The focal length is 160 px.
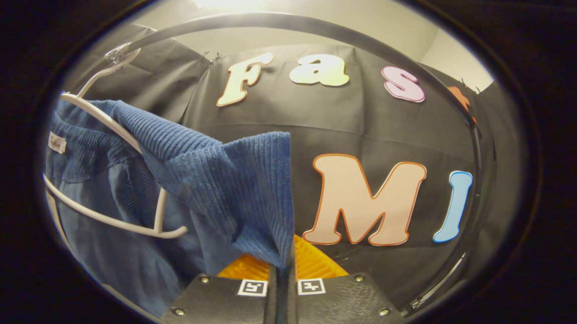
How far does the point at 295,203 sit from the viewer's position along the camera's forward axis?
43.2 cm

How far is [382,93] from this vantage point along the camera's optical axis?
0.47m

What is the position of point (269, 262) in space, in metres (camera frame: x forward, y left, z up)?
(0.088, 0.013, -0.079)

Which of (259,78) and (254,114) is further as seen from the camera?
(259,78)

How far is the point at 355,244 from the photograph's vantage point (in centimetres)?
37.2

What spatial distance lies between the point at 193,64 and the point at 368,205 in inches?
50.58

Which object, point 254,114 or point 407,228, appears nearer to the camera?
point 407,228

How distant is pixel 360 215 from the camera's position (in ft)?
1.23

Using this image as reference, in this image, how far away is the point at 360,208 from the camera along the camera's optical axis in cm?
37.8

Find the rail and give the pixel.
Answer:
(282,22)

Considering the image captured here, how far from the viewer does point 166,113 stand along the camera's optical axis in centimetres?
59.5

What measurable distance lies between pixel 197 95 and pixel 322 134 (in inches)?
30.59

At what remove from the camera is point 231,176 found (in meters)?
0.11

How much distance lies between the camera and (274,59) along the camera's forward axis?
0.66 metres

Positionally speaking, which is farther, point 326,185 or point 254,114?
point 254,114

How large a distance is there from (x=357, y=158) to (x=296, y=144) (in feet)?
0.60

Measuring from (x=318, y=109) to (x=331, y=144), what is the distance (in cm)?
15.3

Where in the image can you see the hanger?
(108, 122)

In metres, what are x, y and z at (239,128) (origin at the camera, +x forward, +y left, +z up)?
(0.560, 0.180, 0.145)
